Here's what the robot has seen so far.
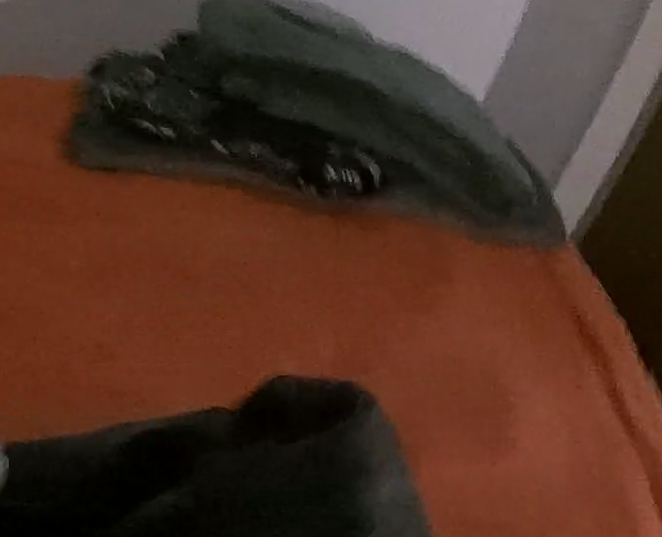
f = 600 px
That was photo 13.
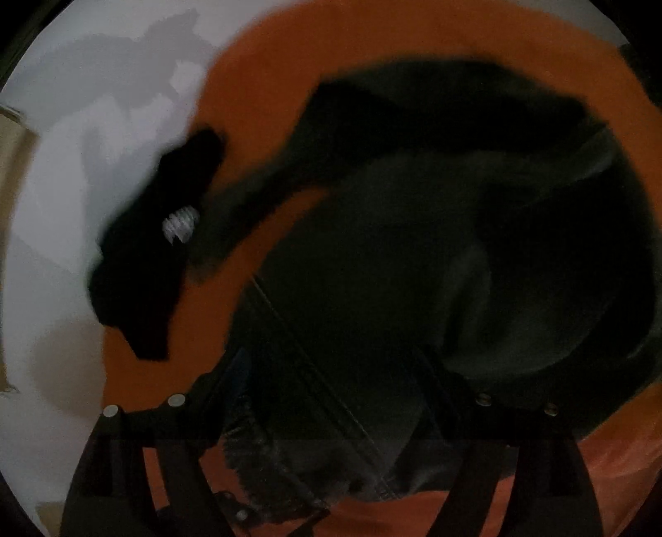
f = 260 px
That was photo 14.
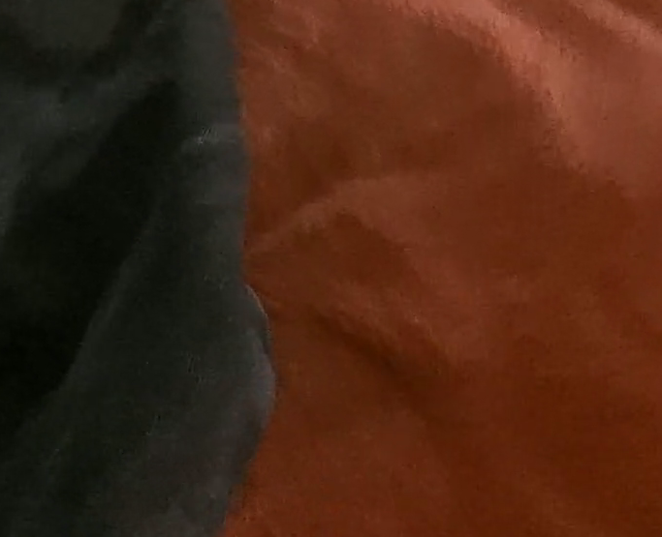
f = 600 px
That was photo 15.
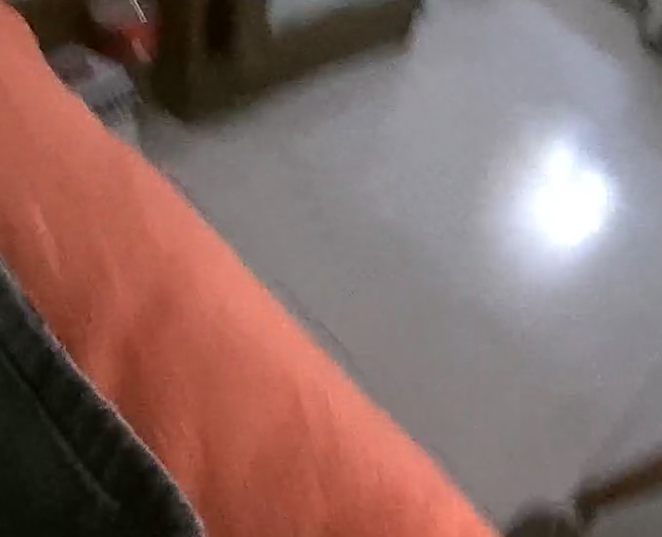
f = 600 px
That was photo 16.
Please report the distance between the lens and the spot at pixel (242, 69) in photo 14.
The spot at pixel (242, 69) in photo 14 sits about 36.0 cm away.

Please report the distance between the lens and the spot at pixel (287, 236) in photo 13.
It's roughly 53.2 cm from the lens.

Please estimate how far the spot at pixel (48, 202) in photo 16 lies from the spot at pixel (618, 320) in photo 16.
I get 103.0 cm.

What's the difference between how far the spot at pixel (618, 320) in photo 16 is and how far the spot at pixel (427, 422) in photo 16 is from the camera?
About 21.2 cm further away.

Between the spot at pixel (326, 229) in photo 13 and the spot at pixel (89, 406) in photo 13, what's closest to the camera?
The spot at pixel (89, 406) in photo 13 is in front.

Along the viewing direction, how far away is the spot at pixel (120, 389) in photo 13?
About 34.7 cm.

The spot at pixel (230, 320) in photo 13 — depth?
It's 43.0 cm away.

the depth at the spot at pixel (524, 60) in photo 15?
18.9 cm, roughly.

